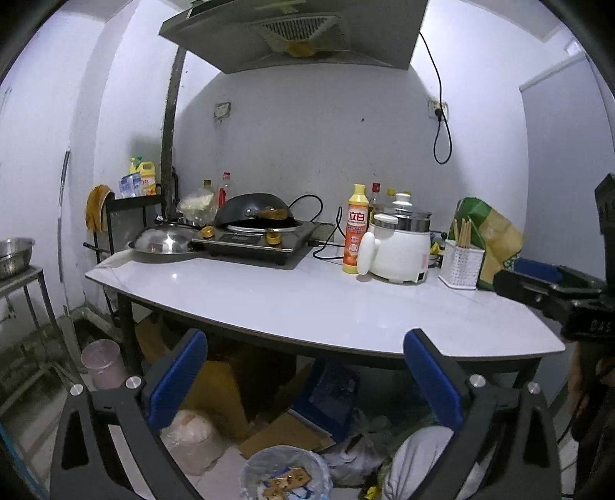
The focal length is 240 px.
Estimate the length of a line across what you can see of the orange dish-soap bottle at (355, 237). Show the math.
Actual size ≈ 23.7 cm
Edges: (352, 273), (361, 184)
Size in pixels = √((361 - 352)² + (273 - 184)²) = 89 px
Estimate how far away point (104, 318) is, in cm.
94.4
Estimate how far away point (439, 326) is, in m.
0.38
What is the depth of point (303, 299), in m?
0.47
